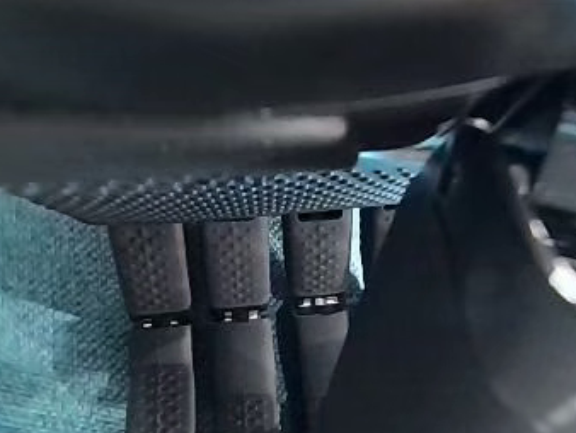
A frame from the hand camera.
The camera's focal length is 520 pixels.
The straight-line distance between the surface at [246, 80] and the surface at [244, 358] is 7 cm.
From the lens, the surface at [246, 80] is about 5 cm away.
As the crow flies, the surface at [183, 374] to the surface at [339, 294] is 4 cm.
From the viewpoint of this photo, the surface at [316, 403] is 11 cm away.
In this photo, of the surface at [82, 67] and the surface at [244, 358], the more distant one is the surface at [244, 358].
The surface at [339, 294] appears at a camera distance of 12 cm.
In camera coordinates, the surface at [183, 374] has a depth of 10 cm.
